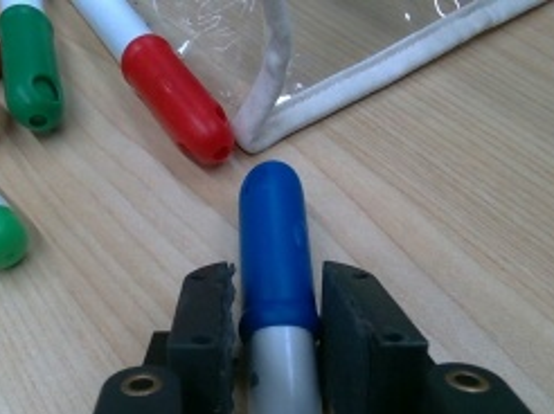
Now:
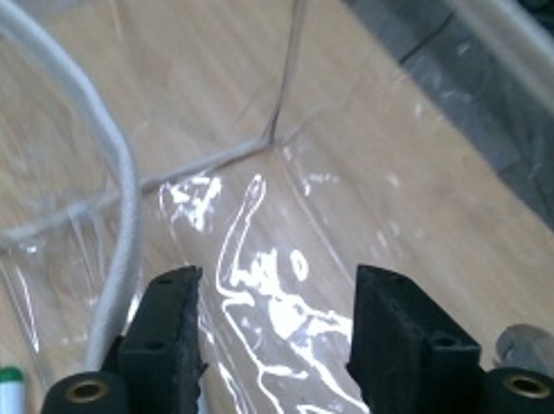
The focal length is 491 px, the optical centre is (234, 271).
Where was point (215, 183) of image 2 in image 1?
out of view
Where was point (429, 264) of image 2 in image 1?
out of view
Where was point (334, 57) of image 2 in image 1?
out of view
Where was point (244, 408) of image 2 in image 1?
out of view
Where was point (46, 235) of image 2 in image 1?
out of view
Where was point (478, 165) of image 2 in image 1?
out of view
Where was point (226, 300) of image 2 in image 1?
out of view
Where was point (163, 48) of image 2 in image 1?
out of view
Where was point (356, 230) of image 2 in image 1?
out of view
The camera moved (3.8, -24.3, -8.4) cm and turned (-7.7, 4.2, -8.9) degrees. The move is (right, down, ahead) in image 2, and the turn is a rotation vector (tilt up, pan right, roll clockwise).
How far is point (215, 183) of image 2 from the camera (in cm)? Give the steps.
In image 1: out of view, so can't triangulate
Depth ≈ 32.9 cm
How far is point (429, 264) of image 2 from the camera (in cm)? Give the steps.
In image 1: out of view, so can't triangulate
Depth ≈ 32.9 cm
